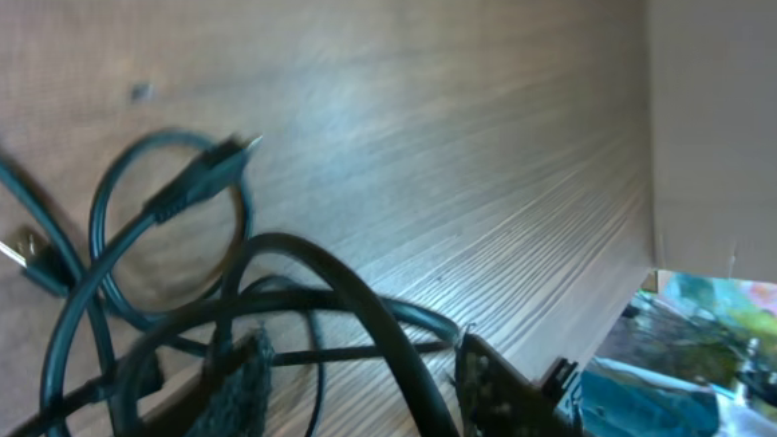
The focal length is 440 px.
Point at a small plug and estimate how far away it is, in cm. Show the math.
Pixel: (26, 245)
Edges: (11, 234), (69, 292)
Apparent span = √((69 - 11)² + (292 - 234)²) = 82 px
Actual span ≈ 3.2 cm
Distance = focal length × actual span / apparent span = 440 × 3.2 / 82 = 17.2 cm
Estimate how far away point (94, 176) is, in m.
0.191
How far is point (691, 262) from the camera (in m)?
0.752
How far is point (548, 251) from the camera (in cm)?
49.5
